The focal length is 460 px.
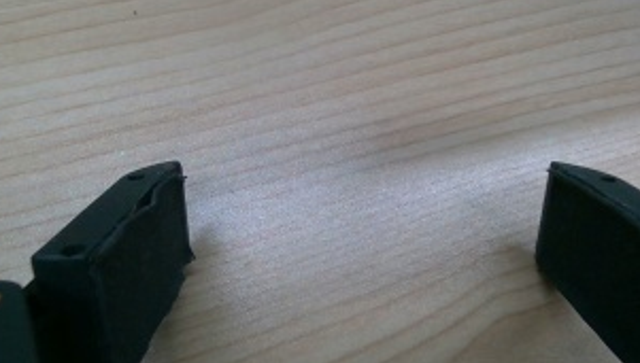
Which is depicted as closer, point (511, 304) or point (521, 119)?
point (511, 304)

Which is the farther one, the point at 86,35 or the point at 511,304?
the point at 86,35

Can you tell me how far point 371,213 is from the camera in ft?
0.357

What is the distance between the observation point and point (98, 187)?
11.1 cm

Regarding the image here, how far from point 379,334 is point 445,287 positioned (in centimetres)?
1.8

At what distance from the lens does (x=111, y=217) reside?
6.9 centimetres

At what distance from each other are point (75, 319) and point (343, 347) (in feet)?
0.172

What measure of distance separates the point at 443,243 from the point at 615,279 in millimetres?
38

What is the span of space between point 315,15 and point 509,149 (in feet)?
0.222

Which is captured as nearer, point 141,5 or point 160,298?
point 160,298

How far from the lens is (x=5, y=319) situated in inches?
2.20

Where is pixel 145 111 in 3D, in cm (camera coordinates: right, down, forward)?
(-4.6, -1.9, 12.1)

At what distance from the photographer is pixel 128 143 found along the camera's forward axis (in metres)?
0.117

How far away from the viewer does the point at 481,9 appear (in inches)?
5.44

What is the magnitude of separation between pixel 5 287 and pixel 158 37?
0.091 metres

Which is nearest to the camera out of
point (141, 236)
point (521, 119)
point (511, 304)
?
point (141, 236)

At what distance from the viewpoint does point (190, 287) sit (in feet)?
0.331

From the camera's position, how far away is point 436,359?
0.095 metres

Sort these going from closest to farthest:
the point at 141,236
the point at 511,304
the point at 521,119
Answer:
the point at 141,236 → the point at 511,304 → the point at 521,119

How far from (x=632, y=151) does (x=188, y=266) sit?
0.112 meters

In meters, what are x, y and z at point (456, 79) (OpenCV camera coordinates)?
(0.037, -0.028, 0.126)

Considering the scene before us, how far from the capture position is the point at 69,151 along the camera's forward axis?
116 millimetres

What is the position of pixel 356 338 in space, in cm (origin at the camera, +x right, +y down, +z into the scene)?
(0.7, 3.2, 9.6)
